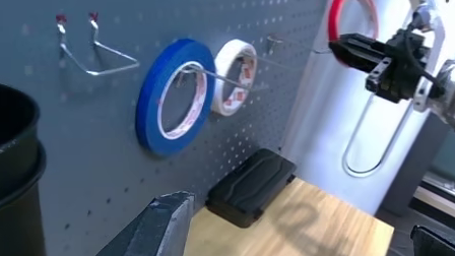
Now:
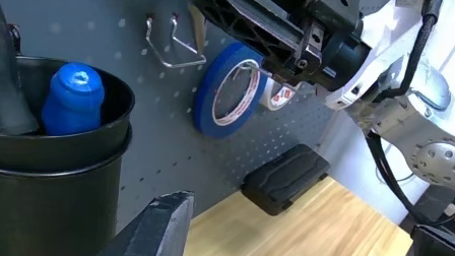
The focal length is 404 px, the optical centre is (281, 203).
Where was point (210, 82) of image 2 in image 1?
[151, 92]
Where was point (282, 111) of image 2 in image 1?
[237, 115]
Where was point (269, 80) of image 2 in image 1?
[218, 83]
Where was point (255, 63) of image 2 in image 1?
[199, 65]
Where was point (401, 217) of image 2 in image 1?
[375, 208]
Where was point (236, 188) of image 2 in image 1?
[200, 205]
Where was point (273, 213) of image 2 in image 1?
[245, 226]
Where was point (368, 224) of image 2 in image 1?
[345, 220]
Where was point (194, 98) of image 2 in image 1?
[135, 112]
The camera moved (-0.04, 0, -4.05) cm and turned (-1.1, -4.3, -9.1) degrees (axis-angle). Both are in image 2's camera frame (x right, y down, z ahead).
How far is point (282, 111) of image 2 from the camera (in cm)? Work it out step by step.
Match in image 1: (237, 115)
Lens distortion: small
With the camera's turn undone = (237, 115) rotated by (1.1, 4.3, 9.1) degrees = (282, 104)
Shift in y = 104 - 111 = -7 px, too small to triangulate
Depth by eye ~ 60.7 cm
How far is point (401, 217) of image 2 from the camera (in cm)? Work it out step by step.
Match in image 1: (375, 208)
Lens distortion: small
With the camera's turn undone = (375, 208) rotated by (1.1, 4.3, 9.1) degrees = (406, 218)
Shift in x = 406 - 401 = 5 px, too small to triangulate
Depth by eye ~ 117.9 cm
